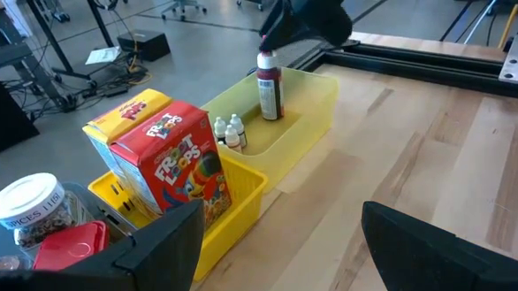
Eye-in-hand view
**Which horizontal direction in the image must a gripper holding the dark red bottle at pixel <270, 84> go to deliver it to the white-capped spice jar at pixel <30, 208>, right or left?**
left

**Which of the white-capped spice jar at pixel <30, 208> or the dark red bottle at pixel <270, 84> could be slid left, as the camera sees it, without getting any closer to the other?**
the white-capped spice jar

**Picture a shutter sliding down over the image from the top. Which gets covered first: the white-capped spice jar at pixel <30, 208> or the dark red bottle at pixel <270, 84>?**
the dark red bottle

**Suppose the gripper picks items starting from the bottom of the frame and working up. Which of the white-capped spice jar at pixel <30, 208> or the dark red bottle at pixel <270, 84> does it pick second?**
the dark red bottle

